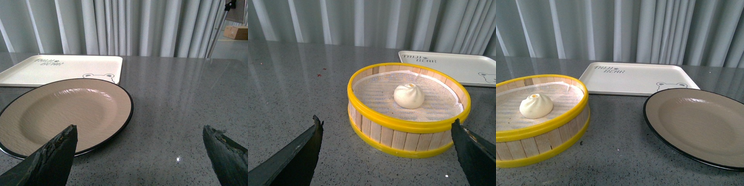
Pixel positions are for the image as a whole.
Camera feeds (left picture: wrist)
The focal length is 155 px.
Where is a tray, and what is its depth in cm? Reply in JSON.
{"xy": [58, 70], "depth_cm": 54.5}
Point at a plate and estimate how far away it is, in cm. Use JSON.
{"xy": [58, 112], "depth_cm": 30.6}
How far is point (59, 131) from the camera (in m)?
0.265
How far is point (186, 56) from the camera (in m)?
0.715
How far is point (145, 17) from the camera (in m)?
0.638
